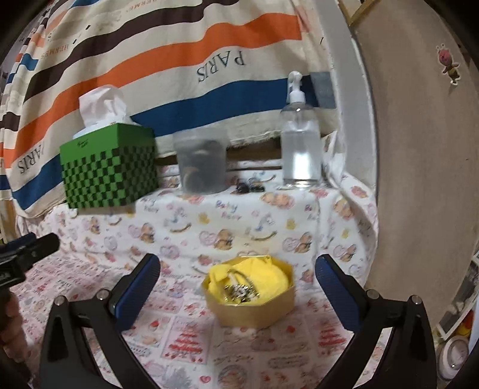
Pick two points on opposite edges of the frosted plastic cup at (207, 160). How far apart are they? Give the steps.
Physical size ≈ 8.1 cm
Edge pixels: (178, 165), (226, 157)
Size in the image = √((226 - 178)² + (165 - 157)²) = 49 px
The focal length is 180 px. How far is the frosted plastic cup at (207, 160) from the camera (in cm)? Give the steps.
Depth = focal length × physical size / size in the image = 180 × 8.1 / 49 = 29.8 cm
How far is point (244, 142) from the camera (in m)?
0.324
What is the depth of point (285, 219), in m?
0.266
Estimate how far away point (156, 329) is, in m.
0.177
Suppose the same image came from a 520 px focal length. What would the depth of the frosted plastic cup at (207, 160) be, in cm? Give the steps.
Depth = focal length × physical size / size in the image = 520 × 8.1 / 49 = 86.0 cm
